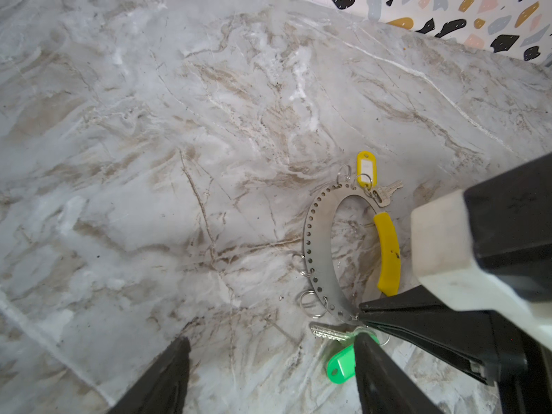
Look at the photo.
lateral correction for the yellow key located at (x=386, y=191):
right 13.7 cm
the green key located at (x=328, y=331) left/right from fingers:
right 5.1 cm
